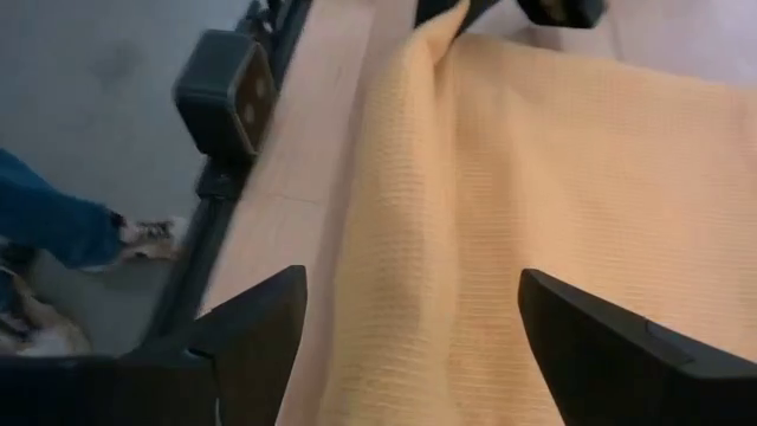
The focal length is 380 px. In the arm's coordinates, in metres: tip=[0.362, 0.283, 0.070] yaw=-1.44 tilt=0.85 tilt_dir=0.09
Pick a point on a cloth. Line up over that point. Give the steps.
Cloth: at (558, 163)
Where the gripper would land: (395, 333)
Offset right in the image ≈ 0.102 m
Offset up in the image ≈ 0.104 m
Image right, in the arm's axes = (cos(yaw), sin(yaw)) = (cos(-1.44), sin(-1.44)) = (0.130, -0.991)
Image up, in the arm's axes = (-sin(yaw), cos(yaw)) = (0.991, 0.130)
Move = offset right × image right + offset up × image up = 0.102 × (0.130, -0.991) + 0.104 × (0.991, 0.130) = (0.116, -0.088) m
New position = tip + move = (0.362, 0.283) + (0.116, -0.088) = (0.478, 0.195) m
Length of the move = √(0.116² + (-0.088)²) = 0.146 m
Already lined up (within 0.02 m)? 0.146 ≥ 0.02, so no
